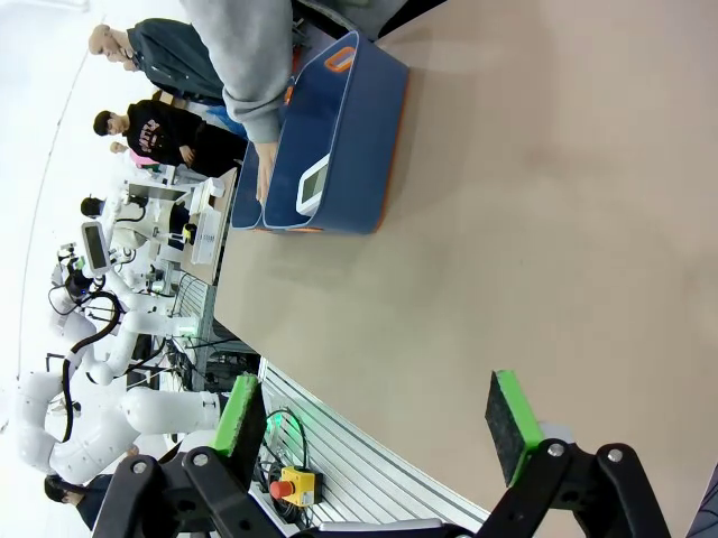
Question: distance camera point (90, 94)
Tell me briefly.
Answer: 3.99 m, roughly.

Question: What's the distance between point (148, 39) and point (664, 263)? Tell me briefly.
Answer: Straight line: 2.11 m.

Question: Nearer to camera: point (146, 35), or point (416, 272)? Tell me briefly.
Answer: Point (416, 272) is nearer the lens.

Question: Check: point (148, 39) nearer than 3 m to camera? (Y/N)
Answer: Y

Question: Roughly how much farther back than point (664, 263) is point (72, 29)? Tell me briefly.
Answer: That's about 3.39 m.

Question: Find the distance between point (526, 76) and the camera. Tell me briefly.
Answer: About 0.35 m from the camera.

